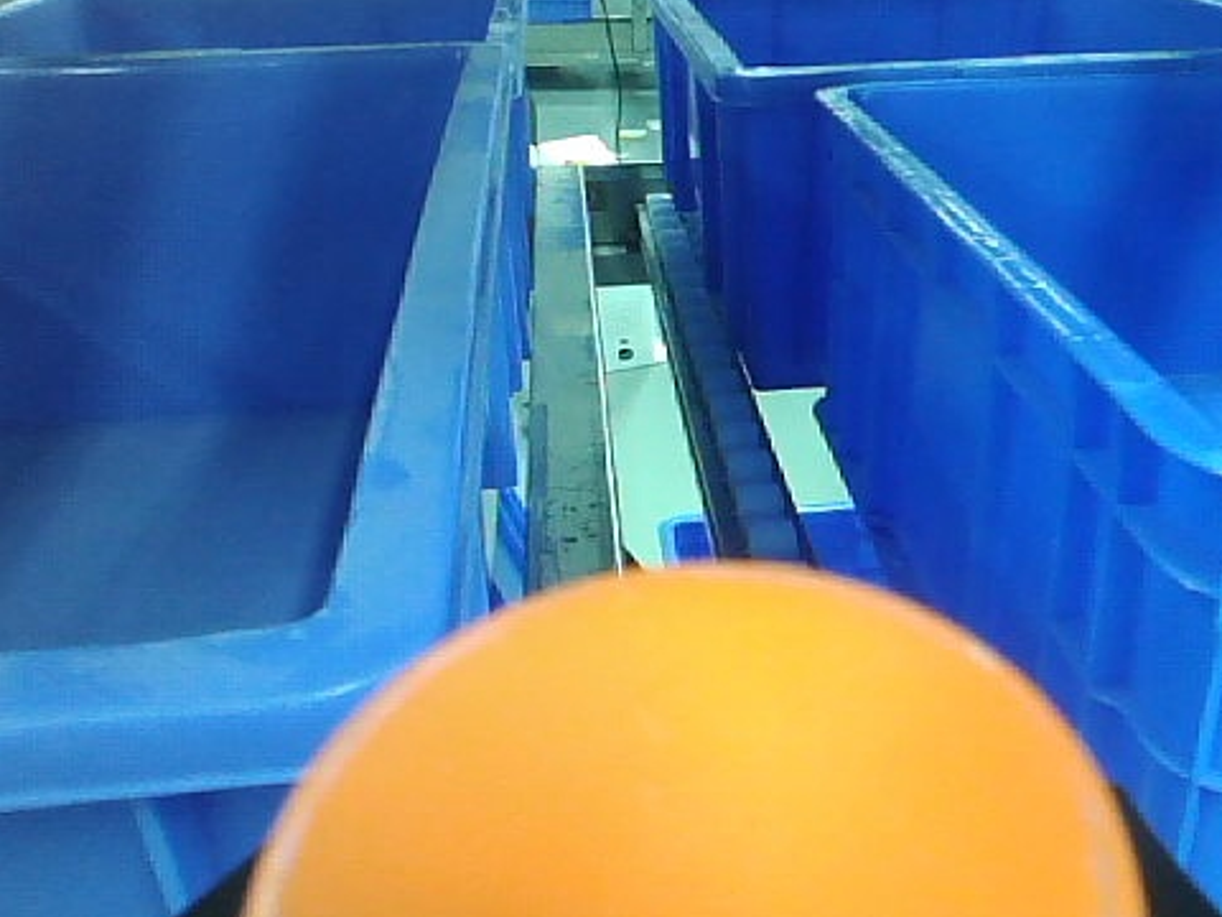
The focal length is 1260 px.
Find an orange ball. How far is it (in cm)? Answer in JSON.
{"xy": [693, 874], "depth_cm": 7.5}
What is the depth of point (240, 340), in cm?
62.7
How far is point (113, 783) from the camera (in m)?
0.18
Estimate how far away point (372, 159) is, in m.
0.60
